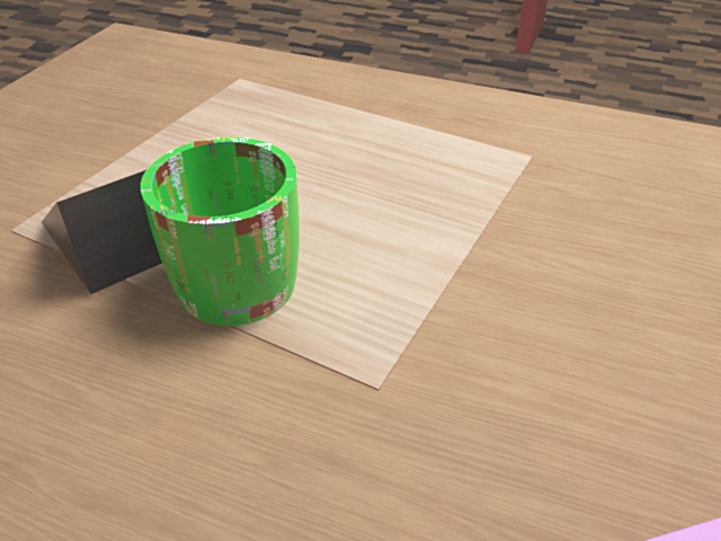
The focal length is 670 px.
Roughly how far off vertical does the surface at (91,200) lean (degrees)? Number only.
0
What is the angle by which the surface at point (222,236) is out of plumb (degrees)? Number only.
0
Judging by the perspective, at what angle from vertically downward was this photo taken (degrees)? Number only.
48
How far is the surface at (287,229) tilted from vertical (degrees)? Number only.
1
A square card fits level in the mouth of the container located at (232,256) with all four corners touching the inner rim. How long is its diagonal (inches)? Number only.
2.6
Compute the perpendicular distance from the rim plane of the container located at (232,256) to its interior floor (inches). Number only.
2.5
